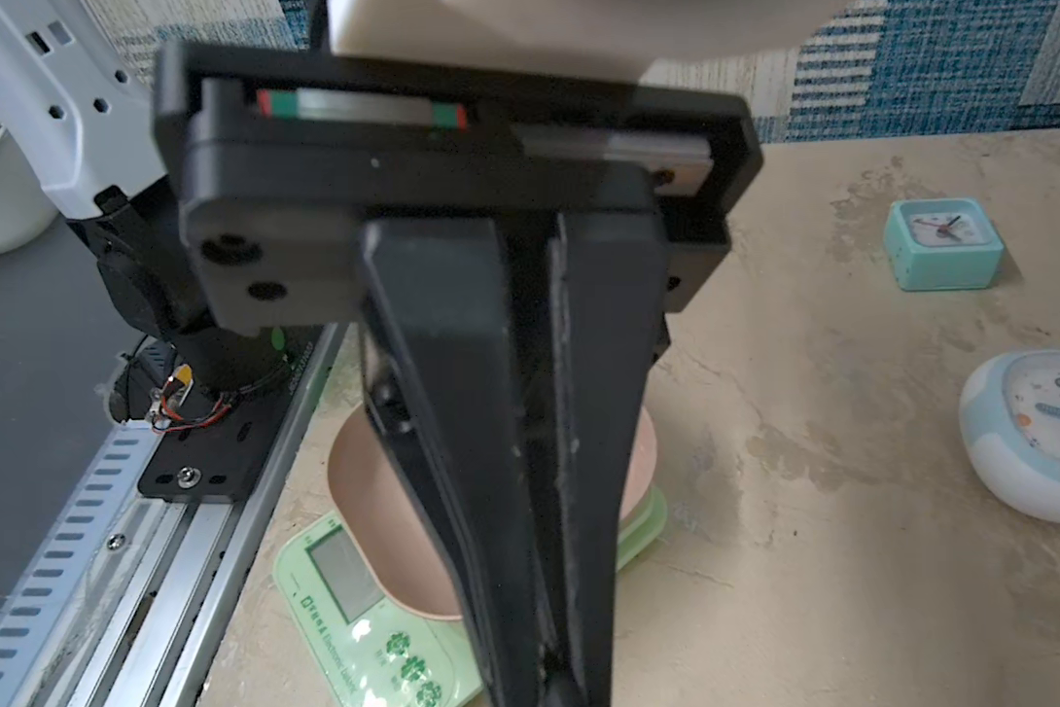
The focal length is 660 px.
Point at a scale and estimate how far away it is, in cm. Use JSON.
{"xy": [400, 670], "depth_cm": 30.9}
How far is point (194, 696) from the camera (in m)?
0.341
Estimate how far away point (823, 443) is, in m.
0.391
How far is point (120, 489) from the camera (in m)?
0.412
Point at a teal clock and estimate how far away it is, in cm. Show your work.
Pixel: (944, 245)
Endpoints: (942, 200), (946, 289)
Apparent size = √((946 − 942)² + (289 − 200)²) = 89 px
Actual size ≈ 6.5 cm
Depth = focal length × actual size ÷ apparent size = 660 × 6.5 ÷ 89 = 48.2 cm
